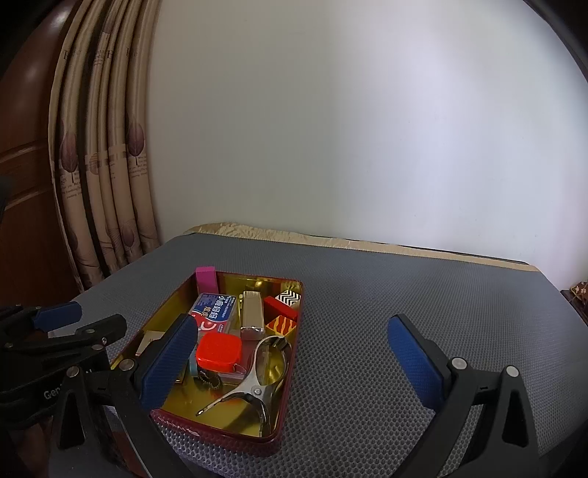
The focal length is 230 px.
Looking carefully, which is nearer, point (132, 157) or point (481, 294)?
point (481, 294)

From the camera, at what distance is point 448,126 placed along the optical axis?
1.355 feet

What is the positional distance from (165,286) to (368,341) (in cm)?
37.0

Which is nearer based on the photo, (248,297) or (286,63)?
(248,297)

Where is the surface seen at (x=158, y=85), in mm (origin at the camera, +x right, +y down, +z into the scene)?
(-499, -616, 564)

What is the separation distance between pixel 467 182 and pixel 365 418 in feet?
1.97

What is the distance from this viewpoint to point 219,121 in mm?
576

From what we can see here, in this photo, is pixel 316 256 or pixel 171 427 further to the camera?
pixel 316 256

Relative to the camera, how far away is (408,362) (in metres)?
0.08

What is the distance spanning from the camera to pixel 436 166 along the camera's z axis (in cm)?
46.9

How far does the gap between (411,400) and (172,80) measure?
1010 mm

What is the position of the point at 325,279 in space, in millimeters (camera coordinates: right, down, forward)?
(62, 54, 425)

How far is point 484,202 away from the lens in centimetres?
45.6

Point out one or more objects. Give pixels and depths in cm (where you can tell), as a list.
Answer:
- grey mesh mat [404,294]
- pink block [207,279]: 32.9 cm
- metal clamp [254,382]: 17.9 cm
- red square case [219,350]: 20.9 cm
- metal stapler [252,313]: 26.9 cm
- blue floss box [215,309]: 28.3 cm

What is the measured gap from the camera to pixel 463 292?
361mm

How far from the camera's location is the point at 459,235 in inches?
20.33

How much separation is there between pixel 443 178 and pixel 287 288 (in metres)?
0.49

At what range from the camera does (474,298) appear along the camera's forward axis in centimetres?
34.0
